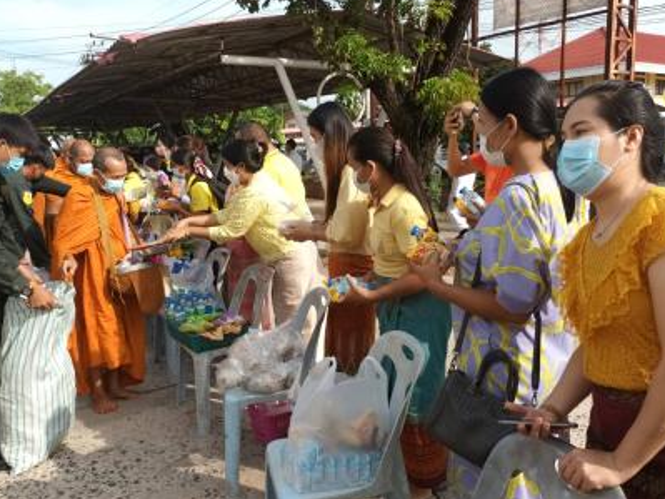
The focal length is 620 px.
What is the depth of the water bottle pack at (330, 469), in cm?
199.6
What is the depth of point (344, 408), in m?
1.947
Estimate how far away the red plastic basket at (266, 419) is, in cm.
288.3
